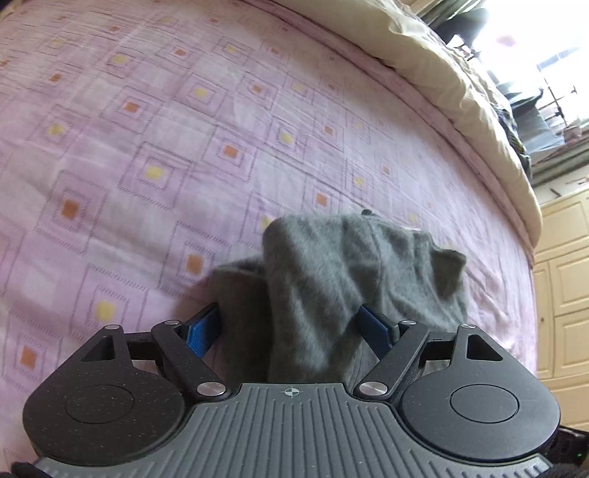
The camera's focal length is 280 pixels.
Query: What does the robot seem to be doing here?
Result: It seems to be handling a grey piece of fabric on a bed, perhaps to pick it up or fold it.
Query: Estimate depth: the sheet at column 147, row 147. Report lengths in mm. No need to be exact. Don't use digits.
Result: One hundred fifty-two millimetres
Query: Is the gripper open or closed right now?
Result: Partly open
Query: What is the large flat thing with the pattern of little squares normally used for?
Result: Sleeping or resting on
